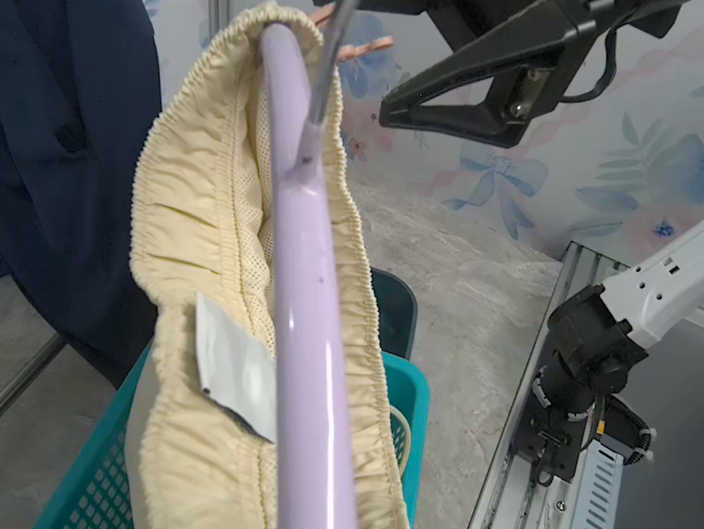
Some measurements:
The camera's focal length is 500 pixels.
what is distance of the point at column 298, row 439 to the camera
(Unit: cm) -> 7.6 cm.
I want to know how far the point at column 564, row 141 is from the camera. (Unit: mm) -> 771 mm.
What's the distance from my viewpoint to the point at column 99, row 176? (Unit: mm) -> 371 mm.
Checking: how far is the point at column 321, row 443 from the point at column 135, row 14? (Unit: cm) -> 29.9 cm.
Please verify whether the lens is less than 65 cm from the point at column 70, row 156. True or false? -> True.
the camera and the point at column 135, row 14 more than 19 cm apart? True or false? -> True.
